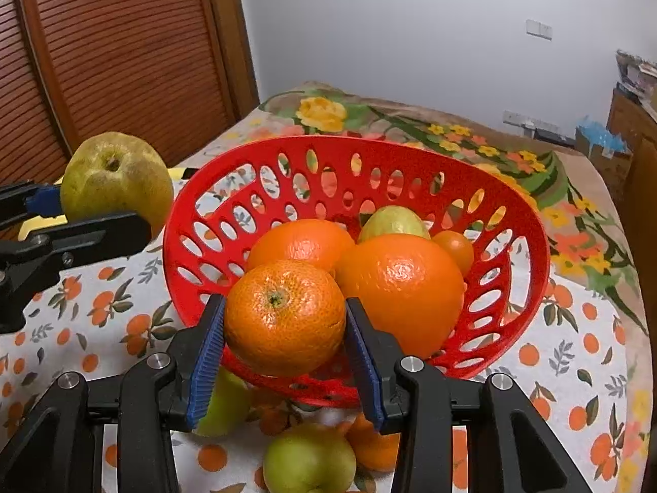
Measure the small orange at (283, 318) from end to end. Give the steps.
Real size ≈ 4.2 cm
Opposite edges: (224, 318), (345, 318)
Apparent size = 345 - 224 = 121 px
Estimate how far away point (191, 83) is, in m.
1.066
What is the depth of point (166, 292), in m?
0.286
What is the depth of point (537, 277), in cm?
12.0
